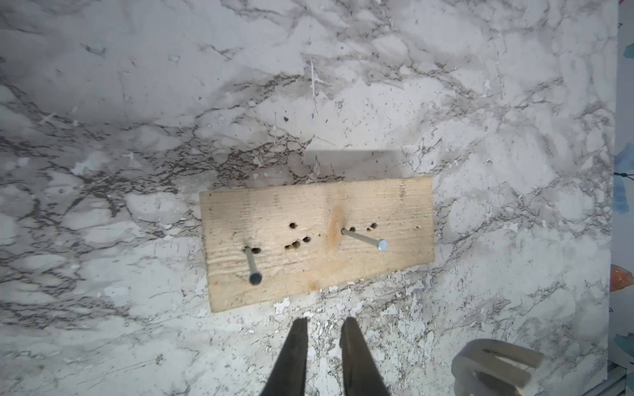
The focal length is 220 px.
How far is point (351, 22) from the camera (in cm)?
22.0
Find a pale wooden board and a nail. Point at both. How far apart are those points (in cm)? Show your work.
Pale wooden board: pixel (247, 216), depth: about 15.8 cm
Nail: pixel (344, 231), depth: about 18.1 cm
Gap in the image plane: about 7.2 cm
Depth gap = 18.1 - 15.8 = 2.3 cm
Straight-line distance = sqrt(gap in the image plane^2 + depth gap^2) = sqrt(7.2^2 + 2.3^2) = 7.6 cm
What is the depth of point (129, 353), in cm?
17.1
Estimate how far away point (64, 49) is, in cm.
14.9
